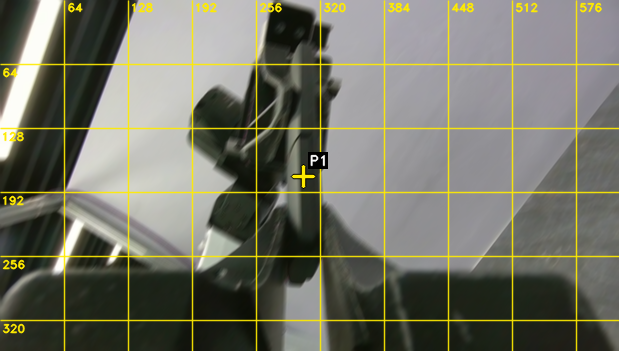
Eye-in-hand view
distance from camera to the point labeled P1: 13 centimeters
